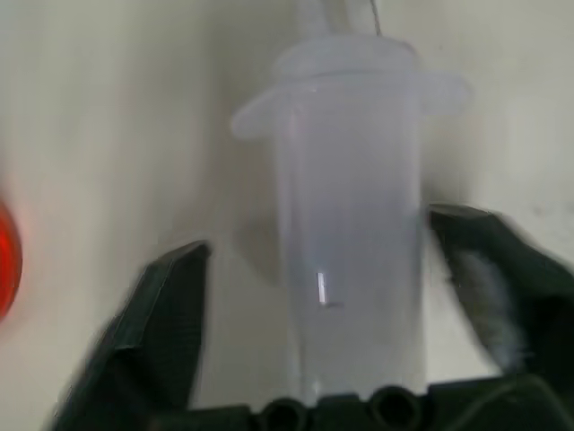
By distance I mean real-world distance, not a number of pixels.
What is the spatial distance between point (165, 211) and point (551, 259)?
0.347ft

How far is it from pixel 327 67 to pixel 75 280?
0.359 feet

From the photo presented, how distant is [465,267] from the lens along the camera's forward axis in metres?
0.08

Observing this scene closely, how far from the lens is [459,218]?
0.265 ft

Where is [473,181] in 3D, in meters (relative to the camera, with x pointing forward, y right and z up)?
(0.105, 0.057, 0.010)

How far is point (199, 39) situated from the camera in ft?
0.39

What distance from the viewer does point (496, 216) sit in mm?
79

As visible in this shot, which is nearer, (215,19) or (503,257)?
(503,257)

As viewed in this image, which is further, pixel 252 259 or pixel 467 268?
pixel 252 259

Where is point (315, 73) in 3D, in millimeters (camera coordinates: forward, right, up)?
(81, 7, 33)

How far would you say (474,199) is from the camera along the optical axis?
4.15 inches

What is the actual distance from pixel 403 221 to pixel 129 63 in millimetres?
107

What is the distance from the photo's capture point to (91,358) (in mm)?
57

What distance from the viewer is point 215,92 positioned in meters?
0.12

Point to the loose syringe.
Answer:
(345, 224)

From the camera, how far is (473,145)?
104 mm
